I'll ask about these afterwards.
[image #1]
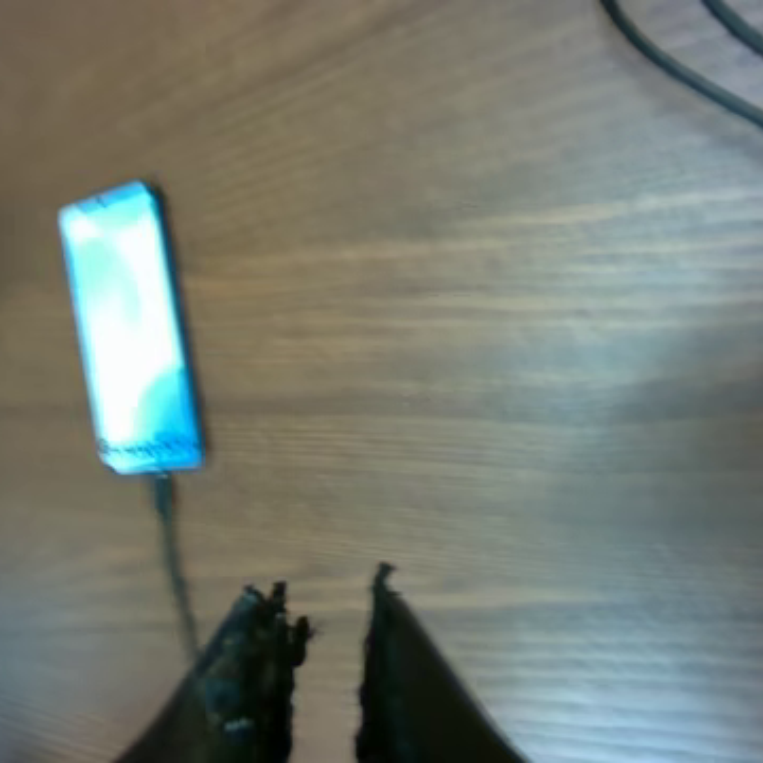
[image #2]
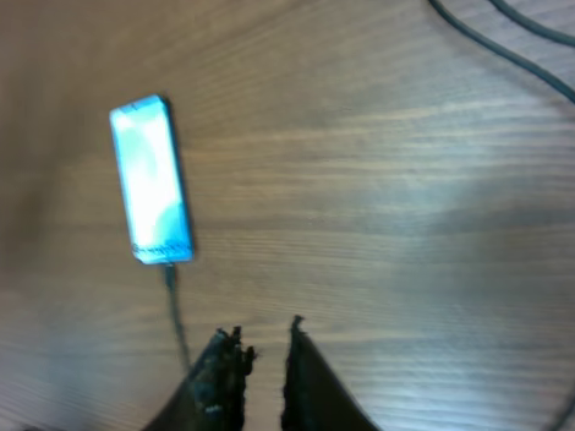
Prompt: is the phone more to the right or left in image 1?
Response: left

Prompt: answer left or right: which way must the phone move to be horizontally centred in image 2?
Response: right

